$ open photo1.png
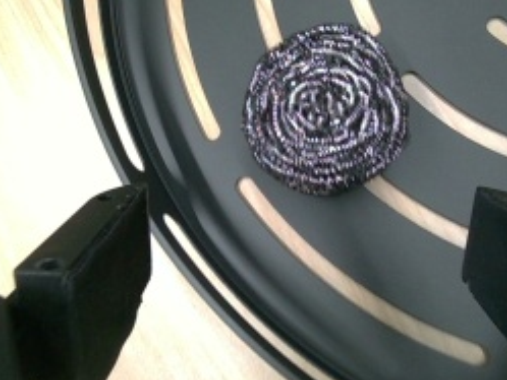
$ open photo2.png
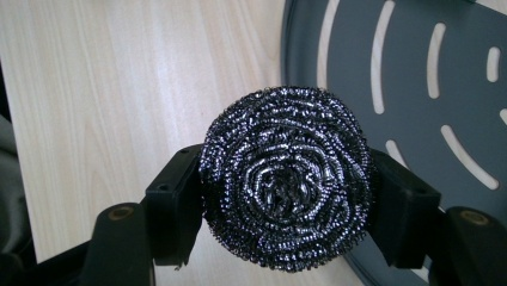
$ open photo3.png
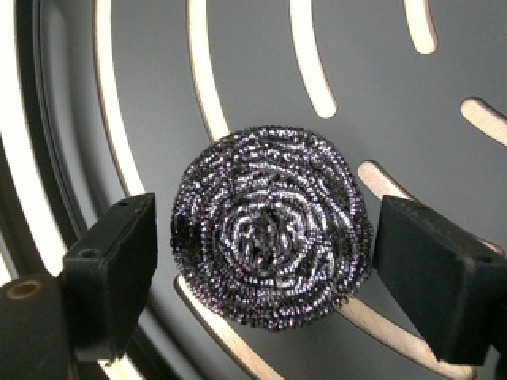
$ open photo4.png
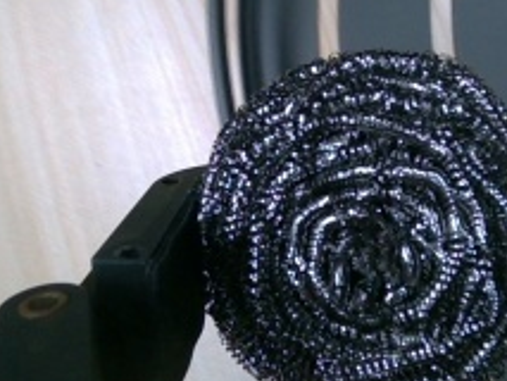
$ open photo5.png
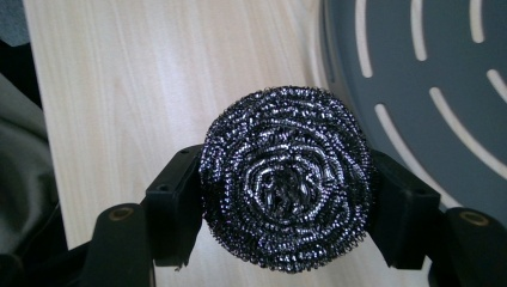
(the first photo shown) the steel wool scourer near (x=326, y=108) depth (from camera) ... 14.6 cm
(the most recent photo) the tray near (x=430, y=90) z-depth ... 18.8 cm
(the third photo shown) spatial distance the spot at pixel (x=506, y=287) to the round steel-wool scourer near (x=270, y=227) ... 4.6 cm
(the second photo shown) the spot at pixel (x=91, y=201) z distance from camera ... 21.9 cm
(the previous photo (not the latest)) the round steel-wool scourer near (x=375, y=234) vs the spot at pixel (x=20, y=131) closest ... The round steel-wool scourer near (x=375, y=234)
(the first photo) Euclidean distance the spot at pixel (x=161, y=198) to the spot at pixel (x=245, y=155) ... 4.0 cm
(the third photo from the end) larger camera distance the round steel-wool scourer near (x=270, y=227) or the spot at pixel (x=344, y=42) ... The spot at pixel (x=344, y=42)
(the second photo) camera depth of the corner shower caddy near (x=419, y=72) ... 19.2 cm
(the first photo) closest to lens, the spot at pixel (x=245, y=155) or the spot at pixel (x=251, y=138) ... The spot at pixel (x=251, y=138)
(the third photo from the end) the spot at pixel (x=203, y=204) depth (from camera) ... 8.4 cm
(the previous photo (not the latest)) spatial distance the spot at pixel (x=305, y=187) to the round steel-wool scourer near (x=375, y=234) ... 1.1 cm
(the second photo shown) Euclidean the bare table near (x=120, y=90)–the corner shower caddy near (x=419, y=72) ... 23.8 cm
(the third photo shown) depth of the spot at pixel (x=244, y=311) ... 8.5 cm
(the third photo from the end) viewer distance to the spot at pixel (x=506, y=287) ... 6.6 cm
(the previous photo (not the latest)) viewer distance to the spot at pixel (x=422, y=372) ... 7.3 cm
